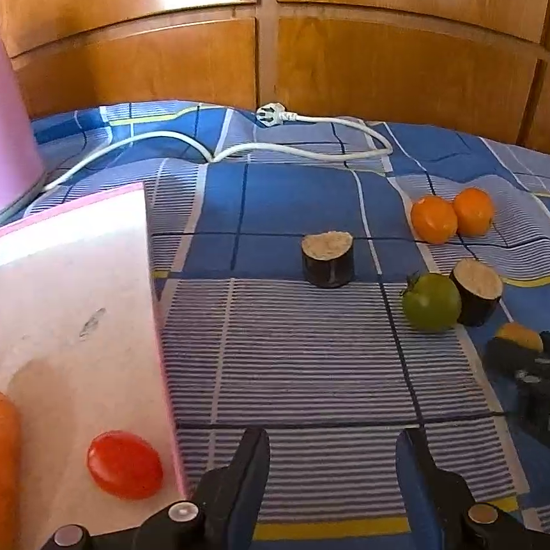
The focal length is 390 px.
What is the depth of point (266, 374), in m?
0.188
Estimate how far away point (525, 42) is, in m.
0.386
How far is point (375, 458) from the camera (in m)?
0.161
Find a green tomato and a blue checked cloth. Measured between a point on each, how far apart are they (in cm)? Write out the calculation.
Green tomato: pixel (431, 302), depth ≈ 20.2 cm
Blue checked cloth: pixel (328, 368), depth ≈ 19.4 cm
Difference across the image ≈ 6.4 cm
Depth difference = 20.2 − 19.4 = 0.8 cm
Total distance = √(difference across the image² + depth difference²) = √(6.4² + 0.8²) = 6.4 cm
